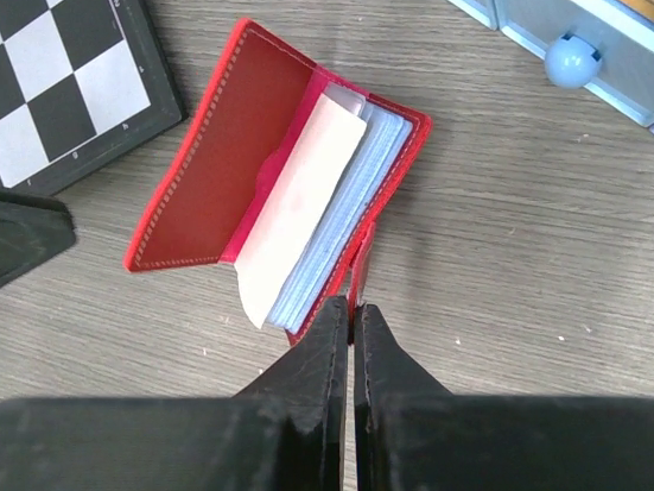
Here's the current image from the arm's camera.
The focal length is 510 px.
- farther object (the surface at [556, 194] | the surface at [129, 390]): the surface at [129, 390]
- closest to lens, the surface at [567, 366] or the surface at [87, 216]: the surface at [567, 366]
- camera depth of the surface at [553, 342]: 217 mm
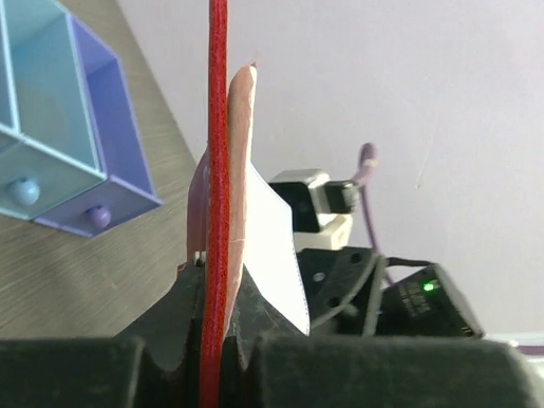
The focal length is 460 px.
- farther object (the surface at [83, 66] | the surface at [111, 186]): the surface at [83, 66]
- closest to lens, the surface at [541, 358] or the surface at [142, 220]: the surface at [541, 358]
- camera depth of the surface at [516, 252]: 750 mm
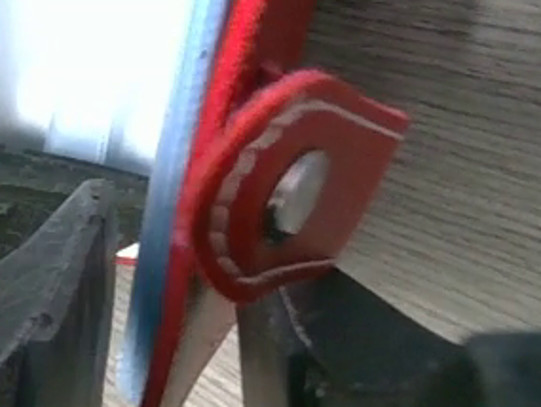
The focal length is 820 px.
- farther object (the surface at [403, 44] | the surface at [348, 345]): the surface at [403, 44]
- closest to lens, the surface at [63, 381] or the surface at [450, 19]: the surface at [63, 381]
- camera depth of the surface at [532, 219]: 155 mm
